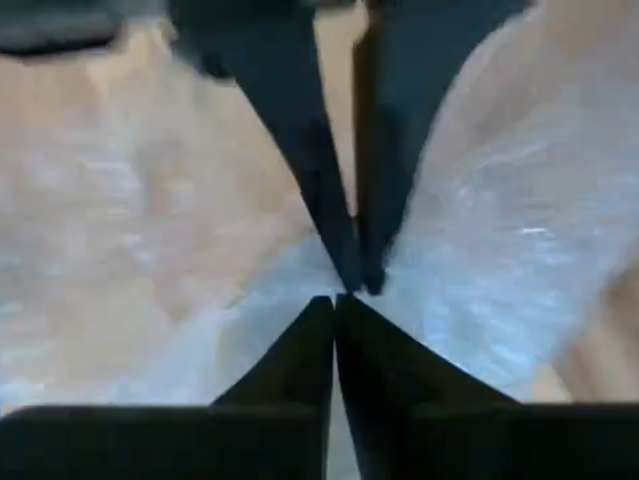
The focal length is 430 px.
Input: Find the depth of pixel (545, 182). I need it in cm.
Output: 24.6 centimetres.
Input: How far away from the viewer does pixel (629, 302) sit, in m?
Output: 0.235 metres from the camera.
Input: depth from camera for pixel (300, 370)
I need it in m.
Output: It's roughly 0.066 metres from the lens.
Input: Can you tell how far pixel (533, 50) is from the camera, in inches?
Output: It's about 10.2 inches away.
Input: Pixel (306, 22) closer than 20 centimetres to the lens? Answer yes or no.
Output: Yes.
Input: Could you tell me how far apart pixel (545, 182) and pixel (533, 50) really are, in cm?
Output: Approximately 8.0 centimetres.
